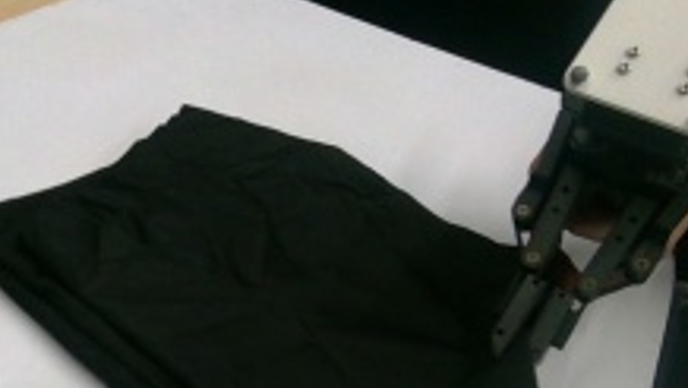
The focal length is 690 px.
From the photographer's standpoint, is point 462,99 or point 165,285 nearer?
point 165,285

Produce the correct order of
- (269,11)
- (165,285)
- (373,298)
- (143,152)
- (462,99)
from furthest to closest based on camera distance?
(269,11) → (462,99) → (143,152) → (373,298) → (165,285)

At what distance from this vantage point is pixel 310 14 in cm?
67.4

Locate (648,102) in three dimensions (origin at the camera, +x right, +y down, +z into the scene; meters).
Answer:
(0.106, -0.031, 0.259)

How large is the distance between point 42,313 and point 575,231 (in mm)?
259

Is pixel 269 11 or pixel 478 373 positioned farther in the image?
pixel 269 11

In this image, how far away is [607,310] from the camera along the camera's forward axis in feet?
1.322

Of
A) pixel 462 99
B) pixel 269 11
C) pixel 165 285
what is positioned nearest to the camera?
pixel 165 285

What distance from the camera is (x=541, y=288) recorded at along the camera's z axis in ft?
1.021

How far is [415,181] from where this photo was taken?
0.467 meters

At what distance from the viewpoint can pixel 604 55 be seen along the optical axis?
0.880 feet

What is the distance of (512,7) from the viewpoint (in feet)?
3.765

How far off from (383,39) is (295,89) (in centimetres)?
15.5

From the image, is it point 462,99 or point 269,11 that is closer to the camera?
point 462,99

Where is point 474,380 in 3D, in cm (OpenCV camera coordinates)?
(5.9, 8.6, 31.7)

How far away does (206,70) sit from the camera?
530 mm

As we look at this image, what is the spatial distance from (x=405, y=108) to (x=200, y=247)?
264 mm

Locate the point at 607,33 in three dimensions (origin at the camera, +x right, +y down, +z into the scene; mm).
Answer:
(95, -58, 270)

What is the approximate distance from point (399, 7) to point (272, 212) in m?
0.936

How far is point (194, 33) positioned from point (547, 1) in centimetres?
71.0

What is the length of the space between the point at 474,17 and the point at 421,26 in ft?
0.320

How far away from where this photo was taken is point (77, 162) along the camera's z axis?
39.6 cm

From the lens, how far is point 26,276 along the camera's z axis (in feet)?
0.962
